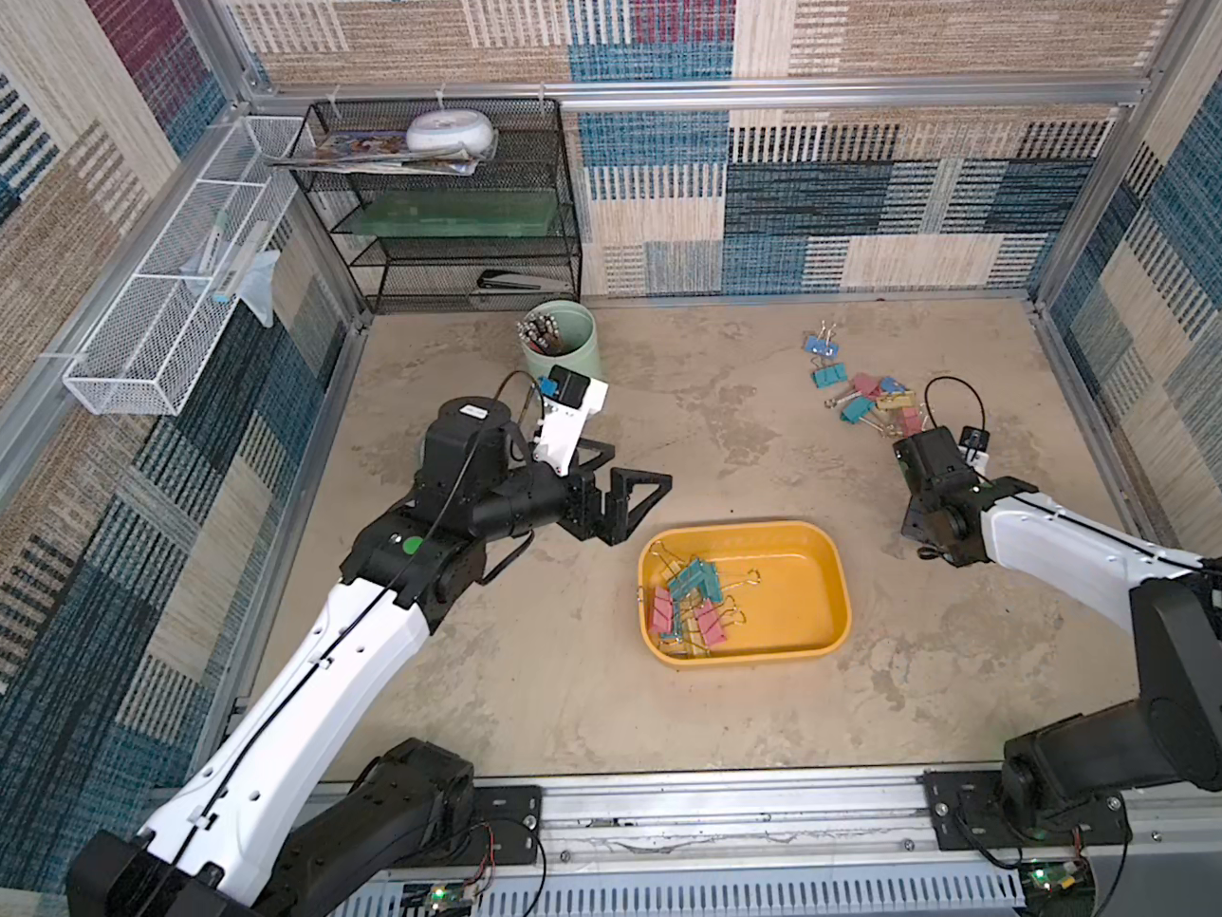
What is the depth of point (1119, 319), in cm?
107.2
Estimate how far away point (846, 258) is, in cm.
121.7
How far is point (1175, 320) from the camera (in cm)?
95.5
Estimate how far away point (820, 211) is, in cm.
114.6
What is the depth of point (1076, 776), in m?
0.610
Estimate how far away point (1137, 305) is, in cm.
103.3
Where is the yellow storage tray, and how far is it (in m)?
(799, 608), 0.891 m
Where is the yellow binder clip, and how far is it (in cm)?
(694, 644), 84.7 cm
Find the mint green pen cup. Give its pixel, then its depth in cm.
(578, 352), 96.3 cm
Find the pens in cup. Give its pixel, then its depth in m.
(540, 331), 0.954 m
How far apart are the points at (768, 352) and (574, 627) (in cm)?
51.3
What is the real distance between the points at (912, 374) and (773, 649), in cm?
50.8
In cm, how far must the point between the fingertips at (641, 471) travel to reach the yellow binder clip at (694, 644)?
25.9
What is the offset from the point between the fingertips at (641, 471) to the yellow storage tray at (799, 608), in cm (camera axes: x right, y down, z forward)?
18.7, 19.3, 16.7
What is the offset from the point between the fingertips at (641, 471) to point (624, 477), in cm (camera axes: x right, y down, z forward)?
-1.0, -0.8, -10.1
